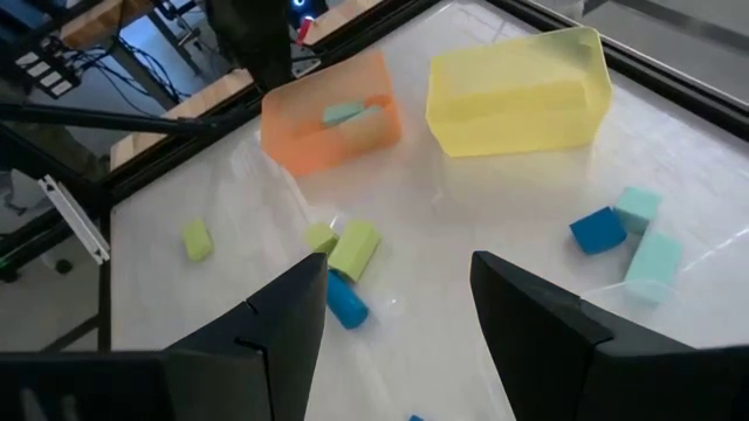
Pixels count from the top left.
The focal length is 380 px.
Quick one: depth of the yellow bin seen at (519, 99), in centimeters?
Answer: around 48.3 cm
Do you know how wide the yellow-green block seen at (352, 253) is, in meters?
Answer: around 0.039 m
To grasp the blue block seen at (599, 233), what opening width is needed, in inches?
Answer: around 1.6 in
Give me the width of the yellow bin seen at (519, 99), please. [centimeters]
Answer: around 18.7 cm
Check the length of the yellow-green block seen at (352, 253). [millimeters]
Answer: around 62 mm
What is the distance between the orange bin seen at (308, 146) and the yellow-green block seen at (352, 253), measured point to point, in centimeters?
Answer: around 16.6 cm
